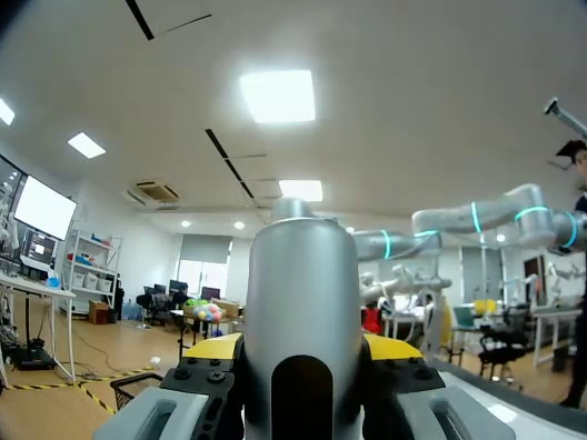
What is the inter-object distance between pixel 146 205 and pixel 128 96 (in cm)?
317.2

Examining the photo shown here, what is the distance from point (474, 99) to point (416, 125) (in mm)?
694

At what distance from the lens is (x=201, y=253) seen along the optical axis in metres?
5.373

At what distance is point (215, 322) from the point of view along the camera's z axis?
6.313 ft

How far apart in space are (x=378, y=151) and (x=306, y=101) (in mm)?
1113

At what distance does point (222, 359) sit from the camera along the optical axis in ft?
0.249

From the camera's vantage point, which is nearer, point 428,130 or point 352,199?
point 428,130

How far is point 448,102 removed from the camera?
1626mm

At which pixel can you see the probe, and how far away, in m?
[301, 328], 0.075 m

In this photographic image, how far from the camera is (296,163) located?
2.966 meters

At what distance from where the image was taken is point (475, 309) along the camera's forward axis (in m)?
3.409

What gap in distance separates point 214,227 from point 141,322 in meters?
2.807

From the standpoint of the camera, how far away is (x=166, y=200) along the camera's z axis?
4204 millimetres

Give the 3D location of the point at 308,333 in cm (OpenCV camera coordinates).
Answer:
(0.5, 3.9, 7.4)

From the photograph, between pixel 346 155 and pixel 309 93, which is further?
pixel 346 155

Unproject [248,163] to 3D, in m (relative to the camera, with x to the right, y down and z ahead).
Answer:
(-0.595, -0.743, 3.011)

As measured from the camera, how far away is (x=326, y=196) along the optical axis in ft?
12.235

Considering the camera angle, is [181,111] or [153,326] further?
[153,326]
